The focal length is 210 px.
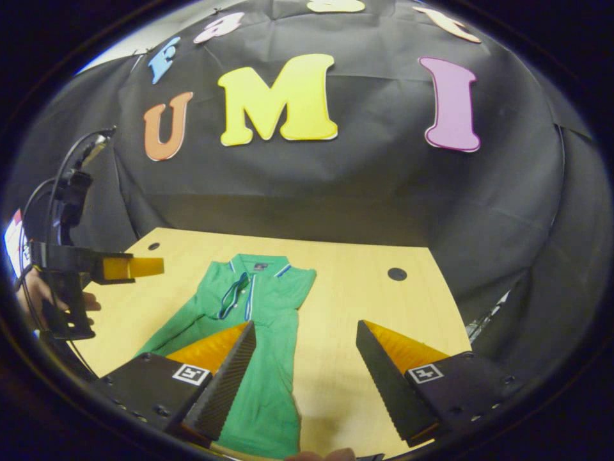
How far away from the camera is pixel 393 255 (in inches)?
22.84

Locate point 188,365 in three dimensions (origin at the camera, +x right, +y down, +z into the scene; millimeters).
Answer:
(-56, 71, 64)

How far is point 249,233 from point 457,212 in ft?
2.226

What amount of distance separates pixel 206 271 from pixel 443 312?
626mm

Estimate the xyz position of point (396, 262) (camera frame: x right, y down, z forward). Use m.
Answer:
(0.256, 0.104, 0.545)

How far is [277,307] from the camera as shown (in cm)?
40.8

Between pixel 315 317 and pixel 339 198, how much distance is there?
1.127 feet

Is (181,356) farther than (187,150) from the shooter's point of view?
No

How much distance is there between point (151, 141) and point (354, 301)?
0.940 m

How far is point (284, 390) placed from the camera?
233 mm

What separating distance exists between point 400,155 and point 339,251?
0.353 m

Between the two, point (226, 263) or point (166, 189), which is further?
point (166, 189)

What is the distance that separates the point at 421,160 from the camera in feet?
1.380

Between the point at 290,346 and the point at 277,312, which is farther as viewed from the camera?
the point at 277,312

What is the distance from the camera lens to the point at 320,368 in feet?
0.913

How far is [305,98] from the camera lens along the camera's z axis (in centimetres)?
41.1

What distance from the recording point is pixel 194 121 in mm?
505

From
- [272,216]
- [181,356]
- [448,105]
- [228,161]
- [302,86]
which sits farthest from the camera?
[272,216]

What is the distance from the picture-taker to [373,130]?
16.28 inches

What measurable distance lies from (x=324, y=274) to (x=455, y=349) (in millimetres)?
384

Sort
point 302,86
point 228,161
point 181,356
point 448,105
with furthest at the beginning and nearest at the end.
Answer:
1. point 228,161
2. point 302,86
3. point 448,105
4. point 181,356

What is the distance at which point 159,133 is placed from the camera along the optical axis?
0.542 m

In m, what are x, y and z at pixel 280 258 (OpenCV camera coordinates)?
(-0.076, 0.092, 0.578)
